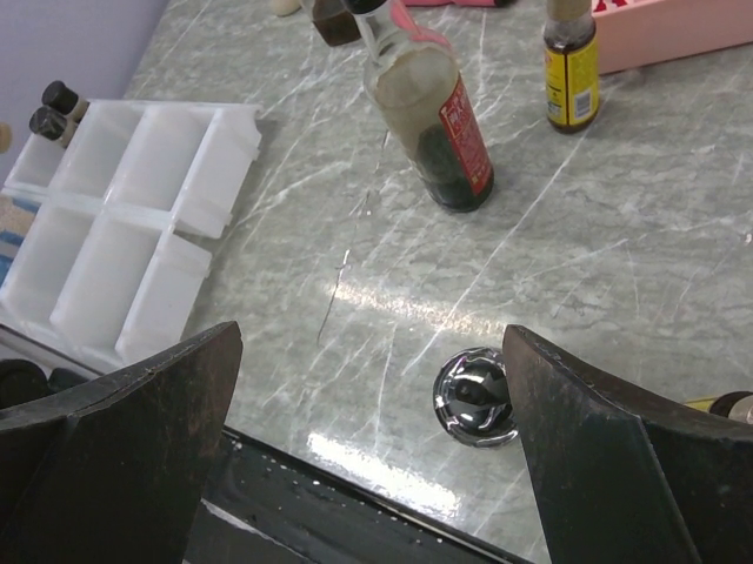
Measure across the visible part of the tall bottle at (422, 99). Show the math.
True span ≈ 5.7 cm
Edge pixels: (382, 114), (462, 86)
Apparent span = √((462 - 382)² + (114 - 86)²) = 85 px
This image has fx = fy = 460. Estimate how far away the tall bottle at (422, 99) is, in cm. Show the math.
Depth = focal length × true span / apparent span = 460 × 5.7 / 85 = 30.8 cm
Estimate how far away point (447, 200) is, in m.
0.42
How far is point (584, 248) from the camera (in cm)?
39.5
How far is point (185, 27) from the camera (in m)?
0.74
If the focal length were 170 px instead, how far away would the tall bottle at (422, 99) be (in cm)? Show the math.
Depth = focal length × true span / apparent span = 170 × 5.7 / 85 = 11.4 cm
